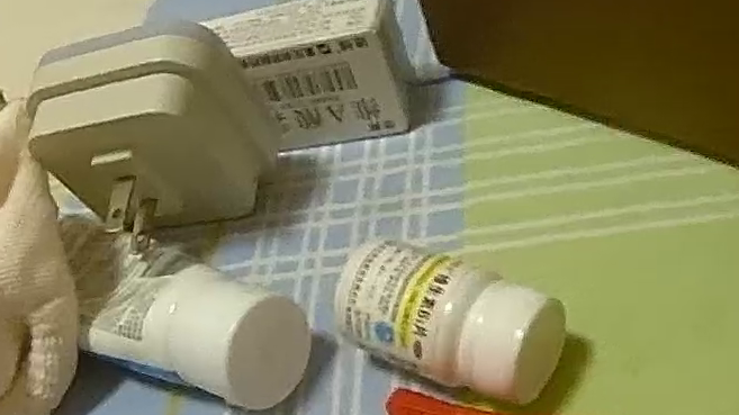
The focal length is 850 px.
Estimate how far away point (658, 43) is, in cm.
20.4
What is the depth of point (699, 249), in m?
0.207
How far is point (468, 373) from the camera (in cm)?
17.7
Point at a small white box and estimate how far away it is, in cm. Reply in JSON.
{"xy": [326, 61], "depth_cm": 23.6}
